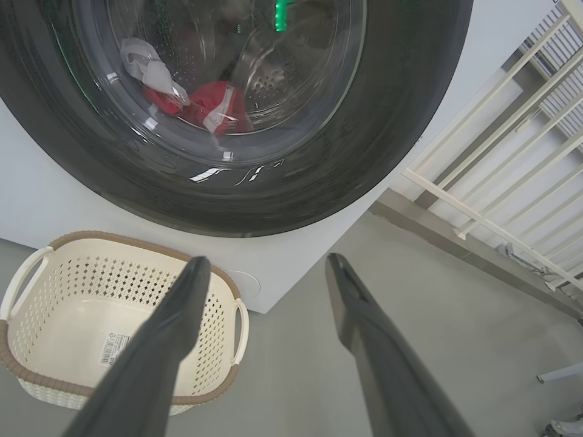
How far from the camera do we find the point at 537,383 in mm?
1076

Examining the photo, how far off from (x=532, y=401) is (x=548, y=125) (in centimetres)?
106.6

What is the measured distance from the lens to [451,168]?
1470mm

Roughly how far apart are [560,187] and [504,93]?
57.9 centimetres

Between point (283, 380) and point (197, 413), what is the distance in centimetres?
17.6

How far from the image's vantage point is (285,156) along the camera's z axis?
0.373 m

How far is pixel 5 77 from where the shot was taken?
0.260 m

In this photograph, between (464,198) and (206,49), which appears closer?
(206,49)

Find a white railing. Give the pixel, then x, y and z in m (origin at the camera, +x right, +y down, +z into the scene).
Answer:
(526, 182), at (1.063, -0.160, 1.350)

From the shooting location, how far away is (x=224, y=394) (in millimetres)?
488

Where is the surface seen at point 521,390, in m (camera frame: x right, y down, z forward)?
(0.770, 0.577, 0.994)

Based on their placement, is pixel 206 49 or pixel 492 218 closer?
pixel 206 49

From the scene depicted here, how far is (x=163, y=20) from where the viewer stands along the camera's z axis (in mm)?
355

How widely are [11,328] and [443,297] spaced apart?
4.095 feet

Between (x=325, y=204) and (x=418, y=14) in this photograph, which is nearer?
(x=418, y=14)

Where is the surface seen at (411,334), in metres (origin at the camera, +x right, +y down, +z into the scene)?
(0.353, 0.347, 0.890)

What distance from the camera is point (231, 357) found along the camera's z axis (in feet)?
1.335

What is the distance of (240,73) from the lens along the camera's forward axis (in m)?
0.403

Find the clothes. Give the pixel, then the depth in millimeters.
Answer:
(204,105), 421 millimeters
